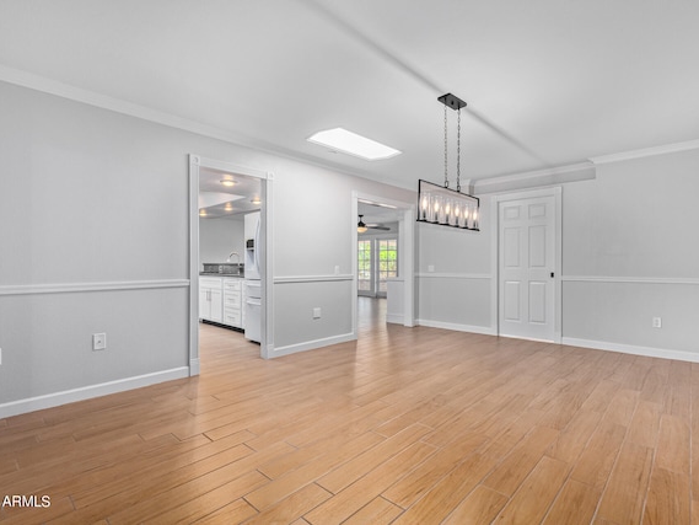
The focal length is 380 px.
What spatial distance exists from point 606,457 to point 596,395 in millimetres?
1205

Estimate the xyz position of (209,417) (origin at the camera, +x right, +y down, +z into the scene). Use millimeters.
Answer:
(-1015, 1126, 2785)

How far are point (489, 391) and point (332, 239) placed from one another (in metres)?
2.78

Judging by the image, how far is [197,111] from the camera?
348 cm

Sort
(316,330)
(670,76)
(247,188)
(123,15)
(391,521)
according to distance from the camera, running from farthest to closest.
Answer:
(247,188) → (316,330) → (670,76) → (123,15) → (391,521)

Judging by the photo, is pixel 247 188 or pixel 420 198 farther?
pixel 247 188

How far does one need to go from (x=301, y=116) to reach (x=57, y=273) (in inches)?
94.7

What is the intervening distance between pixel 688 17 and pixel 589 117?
148 centimetres

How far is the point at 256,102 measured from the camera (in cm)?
329

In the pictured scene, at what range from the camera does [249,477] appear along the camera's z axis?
1.99 meters

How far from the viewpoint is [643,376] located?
3.70m

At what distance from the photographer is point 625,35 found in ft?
7.40

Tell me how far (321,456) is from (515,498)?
3.40ft

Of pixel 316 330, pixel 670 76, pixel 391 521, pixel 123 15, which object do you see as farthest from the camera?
pixel 316 330

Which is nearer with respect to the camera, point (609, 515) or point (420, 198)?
point (609, 515)

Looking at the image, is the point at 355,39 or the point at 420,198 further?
the point at 420,198

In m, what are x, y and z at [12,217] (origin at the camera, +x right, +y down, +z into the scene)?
(-2.46, -0.33, 2.83)

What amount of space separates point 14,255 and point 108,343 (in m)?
0.95

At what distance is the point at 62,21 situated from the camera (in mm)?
2207

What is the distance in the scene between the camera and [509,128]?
384cm

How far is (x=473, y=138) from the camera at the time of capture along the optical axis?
417 cm

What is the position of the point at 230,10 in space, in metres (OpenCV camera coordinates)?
(-0.65, -1.38, 2.10)

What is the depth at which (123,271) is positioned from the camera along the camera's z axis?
3345 millimetres
